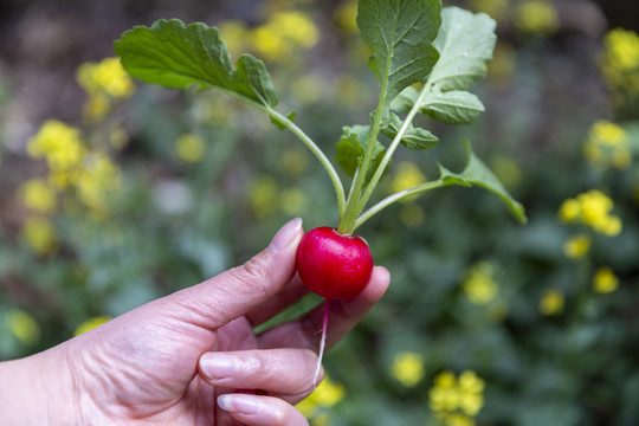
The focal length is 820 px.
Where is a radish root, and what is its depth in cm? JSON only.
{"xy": [321, 344], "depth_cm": 32.8}
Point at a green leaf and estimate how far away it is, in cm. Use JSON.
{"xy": [193, 60], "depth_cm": 31.5}
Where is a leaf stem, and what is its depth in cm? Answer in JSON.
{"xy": [362, 170], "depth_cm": 30.8}
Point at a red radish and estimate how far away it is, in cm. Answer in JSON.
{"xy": [333, 270], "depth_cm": 30.1}
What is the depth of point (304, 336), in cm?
37.0
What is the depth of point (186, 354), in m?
0.321
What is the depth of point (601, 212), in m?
0.414
